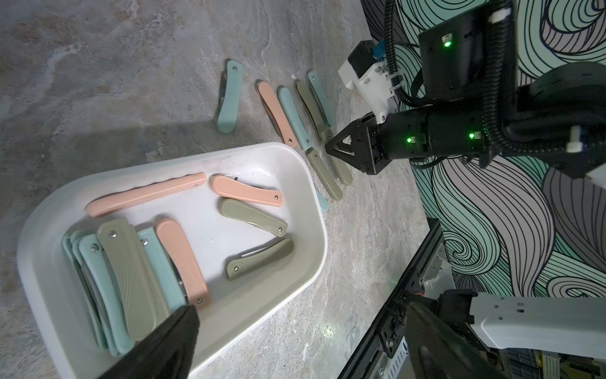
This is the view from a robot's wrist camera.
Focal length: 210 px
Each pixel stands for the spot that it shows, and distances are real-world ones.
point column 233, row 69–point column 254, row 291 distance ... 27 centimeters
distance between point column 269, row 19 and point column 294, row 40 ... 5 centimeters
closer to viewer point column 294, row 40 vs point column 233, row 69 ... Point column 233, row 69
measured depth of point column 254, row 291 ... 26 centimeters
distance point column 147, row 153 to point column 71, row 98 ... 7 centimeters
